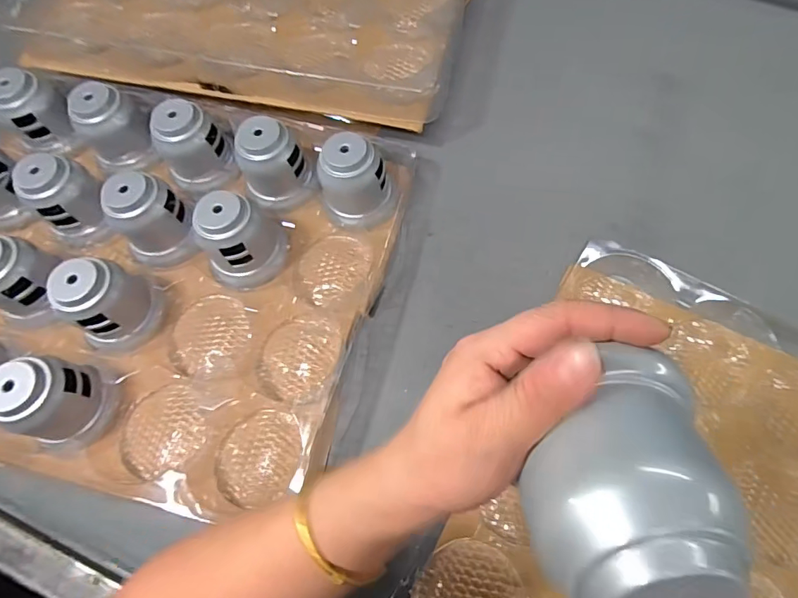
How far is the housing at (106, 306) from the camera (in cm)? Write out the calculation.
Edge pixels: (48, 301), (154, 301)
Actual span ~ 10.6 cm
Span in the image = 154 - 48 = 106 px
Focal length ~ 460 px
Distance from the camera = focal length * actual span / span in the image = 460 * 10.6 / 106 = 46.0 cm
